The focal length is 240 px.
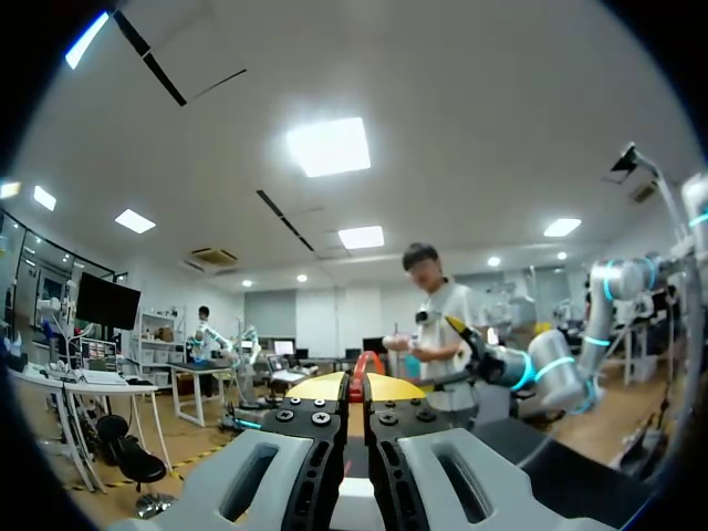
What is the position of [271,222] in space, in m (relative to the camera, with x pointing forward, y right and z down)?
(2.856, -1.142, -0.660)

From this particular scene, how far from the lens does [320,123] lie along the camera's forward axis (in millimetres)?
1489

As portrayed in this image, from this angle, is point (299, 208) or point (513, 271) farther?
point (513, 271)

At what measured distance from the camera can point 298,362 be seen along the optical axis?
457.4cm

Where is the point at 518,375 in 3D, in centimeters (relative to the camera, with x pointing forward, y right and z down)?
(43.2, 38.4, 24.7)

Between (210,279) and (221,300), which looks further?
(221,300)

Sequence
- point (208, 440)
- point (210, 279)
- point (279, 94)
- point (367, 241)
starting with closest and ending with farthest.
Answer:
point (279, 94) < point (208, 440) < point (367, 241) < point (210, 279)

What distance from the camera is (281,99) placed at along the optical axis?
1.206 metres

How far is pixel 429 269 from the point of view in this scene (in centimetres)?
107.9

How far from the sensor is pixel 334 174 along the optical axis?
2.098 m

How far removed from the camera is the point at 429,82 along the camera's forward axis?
44.90 inches

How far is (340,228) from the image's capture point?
3204 mm

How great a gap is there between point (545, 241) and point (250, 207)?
5.383m

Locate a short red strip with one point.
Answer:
[361,370]

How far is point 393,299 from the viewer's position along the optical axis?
514.2cm

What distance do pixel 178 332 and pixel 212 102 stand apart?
438.9 cm

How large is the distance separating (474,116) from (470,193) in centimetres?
117.6

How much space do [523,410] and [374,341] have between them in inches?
131.96
